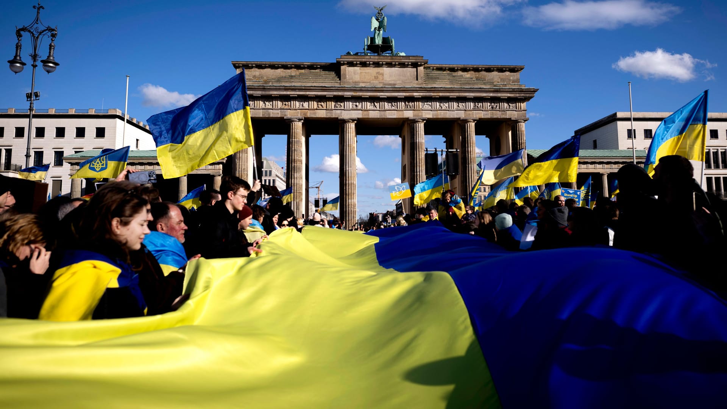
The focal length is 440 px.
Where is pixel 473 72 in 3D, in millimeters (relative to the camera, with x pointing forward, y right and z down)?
(40125, 9981, -11940)

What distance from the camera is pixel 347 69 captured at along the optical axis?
39344 millimetres

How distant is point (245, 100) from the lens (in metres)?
6.90

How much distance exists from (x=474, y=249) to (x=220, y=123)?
4232mm

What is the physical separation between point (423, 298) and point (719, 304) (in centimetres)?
153

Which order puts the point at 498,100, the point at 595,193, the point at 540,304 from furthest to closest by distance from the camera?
the point at 498,100 > the point at 595,193 > the point at 540,304

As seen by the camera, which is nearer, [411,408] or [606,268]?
[411,408]

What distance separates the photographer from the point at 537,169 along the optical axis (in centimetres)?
1066

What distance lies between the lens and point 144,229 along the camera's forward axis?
260 cm

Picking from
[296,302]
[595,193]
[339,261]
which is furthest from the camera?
[595,193]

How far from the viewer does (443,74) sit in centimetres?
4028

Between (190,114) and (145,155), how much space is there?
44991 millimetres

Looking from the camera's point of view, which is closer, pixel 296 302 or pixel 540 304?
pixel 540 304

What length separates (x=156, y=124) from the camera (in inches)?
277

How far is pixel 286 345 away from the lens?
2.42m

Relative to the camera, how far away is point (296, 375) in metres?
2.14

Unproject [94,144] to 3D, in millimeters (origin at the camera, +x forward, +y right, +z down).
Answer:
(63531, -38706, -8623)

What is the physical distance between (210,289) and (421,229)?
5677 millimetres

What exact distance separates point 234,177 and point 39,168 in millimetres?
15484

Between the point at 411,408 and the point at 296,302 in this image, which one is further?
the point at 296,302

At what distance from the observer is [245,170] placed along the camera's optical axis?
39219 mm

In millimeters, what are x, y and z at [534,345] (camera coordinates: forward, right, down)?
(2189, 845, 696)

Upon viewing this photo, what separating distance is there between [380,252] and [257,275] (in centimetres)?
385
